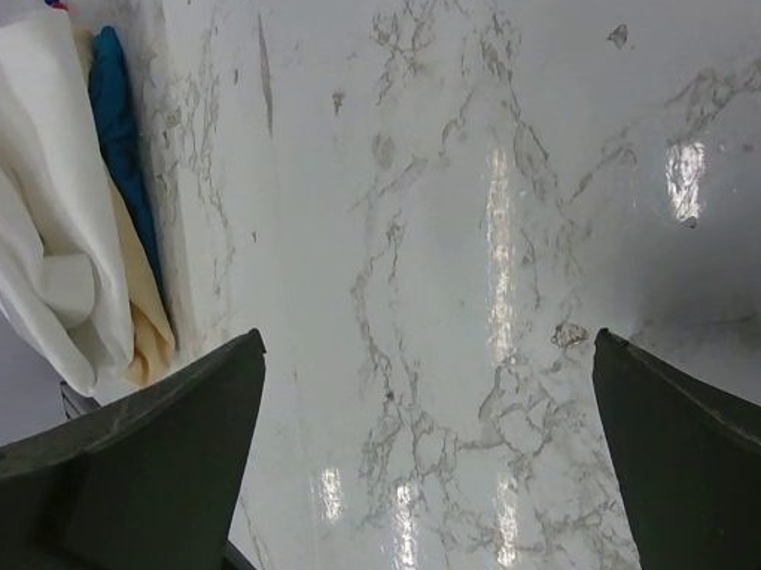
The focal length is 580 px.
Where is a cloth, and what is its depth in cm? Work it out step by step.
Position in the image: (39, 228)
Edge pixels: (1, 29), (64, 379)
Size in the image = √((64 - 1)² + (379 - 29)²) = 356 px
Real size ≈ 20.6 cm
Depth = focal length × real size / size in the image = 580 × 20.6 / 356 = 33.6 cm
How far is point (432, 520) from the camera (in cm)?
23.7
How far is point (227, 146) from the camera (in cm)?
30.2
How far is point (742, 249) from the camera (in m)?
0.132
